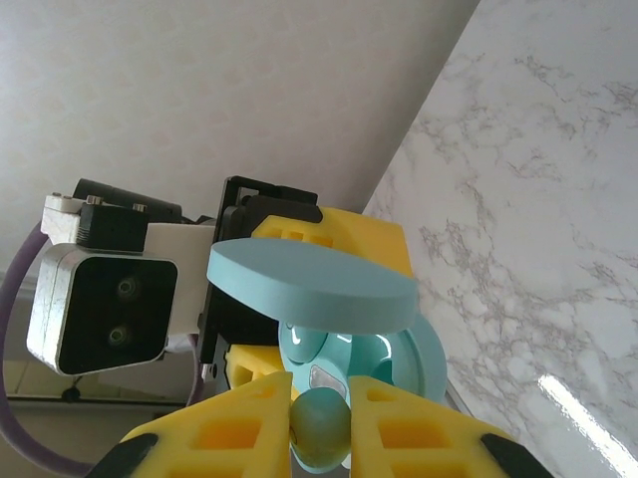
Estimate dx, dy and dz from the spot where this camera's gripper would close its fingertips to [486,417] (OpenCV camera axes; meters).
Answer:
(0.189, 0.163, 0.347)

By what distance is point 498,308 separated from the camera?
0.459m

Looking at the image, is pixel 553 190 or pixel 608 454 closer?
pixel 608 454

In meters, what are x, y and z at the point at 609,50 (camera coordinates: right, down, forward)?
(0.309, -0.205, 0.416)

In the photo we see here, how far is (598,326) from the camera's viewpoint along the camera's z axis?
0.365m

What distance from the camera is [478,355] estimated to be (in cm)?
47.0

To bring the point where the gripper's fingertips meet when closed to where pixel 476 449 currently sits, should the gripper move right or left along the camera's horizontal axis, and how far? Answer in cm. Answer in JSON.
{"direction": "right", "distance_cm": 2.3}

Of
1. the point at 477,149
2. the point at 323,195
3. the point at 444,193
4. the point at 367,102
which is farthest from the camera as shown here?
the point at 323,195

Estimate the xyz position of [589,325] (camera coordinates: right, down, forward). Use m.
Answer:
(0.258, 0.079, 0.371)

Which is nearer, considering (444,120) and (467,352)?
(467,352)

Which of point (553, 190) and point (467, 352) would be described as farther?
point (467, 352)

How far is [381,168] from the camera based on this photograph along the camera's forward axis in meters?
0.798

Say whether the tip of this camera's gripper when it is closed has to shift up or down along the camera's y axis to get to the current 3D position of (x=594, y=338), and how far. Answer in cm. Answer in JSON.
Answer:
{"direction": "down", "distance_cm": 5.4}

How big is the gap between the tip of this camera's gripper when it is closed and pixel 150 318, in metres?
0.096

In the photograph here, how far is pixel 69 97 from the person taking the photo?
1.827 ft

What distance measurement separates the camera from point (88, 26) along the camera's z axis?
20.39 inches

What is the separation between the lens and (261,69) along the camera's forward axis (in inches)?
24.43

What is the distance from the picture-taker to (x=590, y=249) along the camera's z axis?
38.6 centimetres

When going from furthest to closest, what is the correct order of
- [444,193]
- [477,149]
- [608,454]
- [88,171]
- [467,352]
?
[88,171], [444,193], [477,149], [467,352], [608,454]

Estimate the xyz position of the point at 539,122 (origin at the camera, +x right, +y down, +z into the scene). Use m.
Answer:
(0.264, -0.143, 0.468)

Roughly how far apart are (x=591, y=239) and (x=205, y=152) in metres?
0.561

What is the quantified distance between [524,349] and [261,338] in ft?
1.148

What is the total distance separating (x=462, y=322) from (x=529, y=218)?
151 millimetres

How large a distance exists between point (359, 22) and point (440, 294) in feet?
1.474

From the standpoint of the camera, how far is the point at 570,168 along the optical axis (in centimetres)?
42.2

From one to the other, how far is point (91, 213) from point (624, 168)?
44.8 centimetres

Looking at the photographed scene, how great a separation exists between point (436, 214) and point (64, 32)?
1.859 ft
